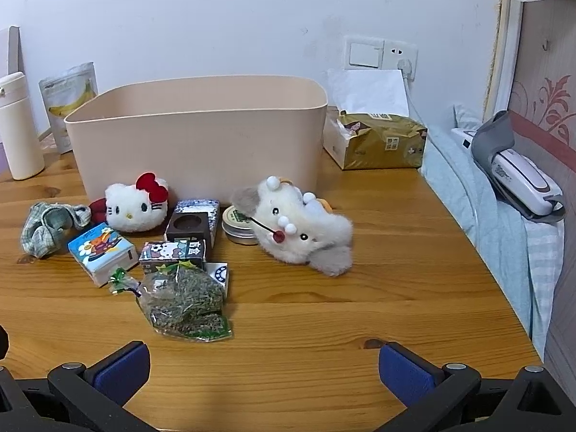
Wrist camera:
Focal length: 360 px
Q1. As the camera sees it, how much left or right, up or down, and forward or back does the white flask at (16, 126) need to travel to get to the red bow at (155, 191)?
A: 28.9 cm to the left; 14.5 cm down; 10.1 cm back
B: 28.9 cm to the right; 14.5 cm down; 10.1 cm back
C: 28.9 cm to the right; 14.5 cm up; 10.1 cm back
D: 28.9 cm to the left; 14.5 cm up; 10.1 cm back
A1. B: 28.9 cm to the right; 14.5 cm down; 10.1 cm back

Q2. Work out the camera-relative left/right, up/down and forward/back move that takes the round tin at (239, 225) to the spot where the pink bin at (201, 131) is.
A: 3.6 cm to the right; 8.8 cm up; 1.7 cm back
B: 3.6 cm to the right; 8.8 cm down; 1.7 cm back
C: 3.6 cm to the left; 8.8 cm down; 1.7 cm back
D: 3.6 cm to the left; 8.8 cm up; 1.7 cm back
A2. D: 3.6 cm to the left; 8.8 cm up; 1.7 cm back

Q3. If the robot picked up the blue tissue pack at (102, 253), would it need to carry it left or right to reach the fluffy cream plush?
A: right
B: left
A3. A: right

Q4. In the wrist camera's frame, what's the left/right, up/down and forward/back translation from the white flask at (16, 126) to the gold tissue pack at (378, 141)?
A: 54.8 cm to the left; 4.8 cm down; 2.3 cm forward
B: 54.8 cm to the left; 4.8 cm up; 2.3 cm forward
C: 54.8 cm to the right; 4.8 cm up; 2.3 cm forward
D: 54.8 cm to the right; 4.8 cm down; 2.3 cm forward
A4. D: 54.8 cm to the right; 4.8 cm down; 2.3 cm forward

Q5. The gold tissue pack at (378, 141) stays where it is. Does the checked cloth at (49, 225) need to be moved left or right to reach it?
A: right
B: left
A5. A: right

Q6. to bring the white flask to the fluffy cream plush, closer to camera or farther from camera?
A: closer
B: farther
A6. A: closer

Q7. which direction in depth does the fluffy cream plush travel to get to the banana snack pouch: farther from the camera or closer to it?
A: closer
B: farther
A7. B: farther

